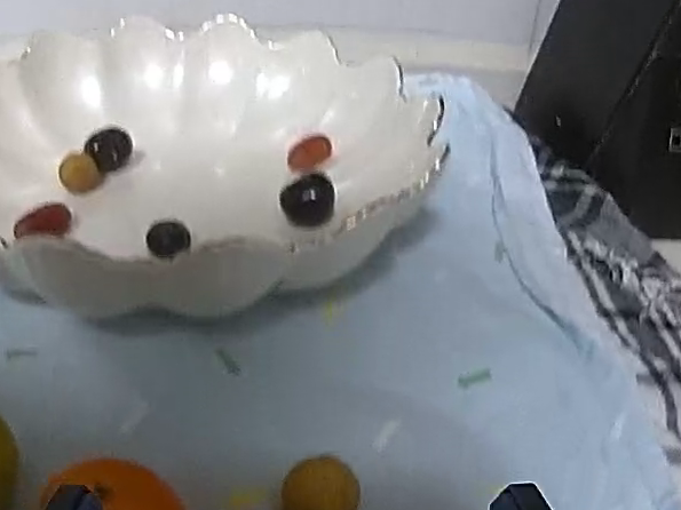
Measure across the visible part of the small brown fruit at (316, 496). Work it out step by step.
Actual size ≈ 2.6 cm
Endpoints: (279, 496), (361, 496)
Size in the image = 361 − 279 = 82 px
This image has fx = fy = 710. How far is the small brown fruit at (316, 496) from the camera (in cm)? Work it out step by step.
Depth = focal length × actual size ÷ size in the image = 710 × 2.6 ÷ 82 = 22.5 cm
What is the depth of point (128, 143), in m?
0.387
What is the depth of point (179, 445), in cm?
24.9
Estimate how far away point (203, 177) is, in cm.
39.7
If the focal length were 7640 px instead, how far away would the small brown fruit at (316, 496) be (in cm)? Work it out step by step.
Depth = focal length × actual size ÷ size in the image = 7640 × 2.6 ÷ 82 = 242.2 cm
